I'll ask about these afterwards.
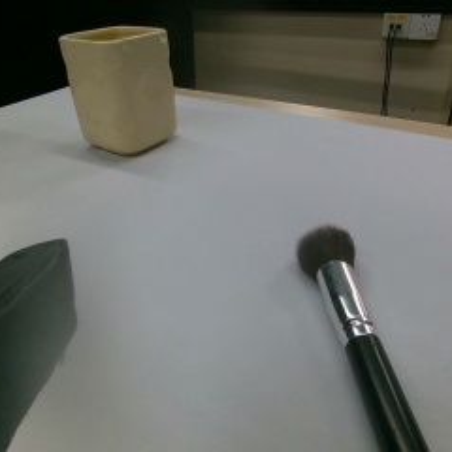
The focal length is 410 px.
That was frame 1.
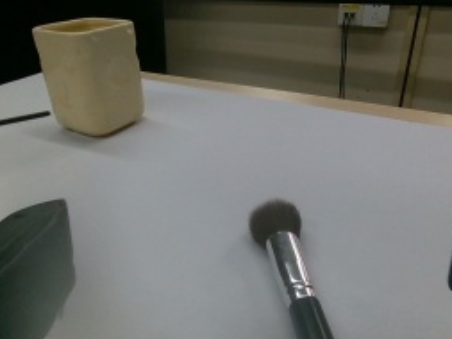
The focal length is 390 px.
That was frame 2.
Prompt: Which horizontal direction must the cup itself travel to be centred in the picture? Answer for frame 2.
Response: right

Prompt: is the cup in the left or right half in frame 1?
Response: left

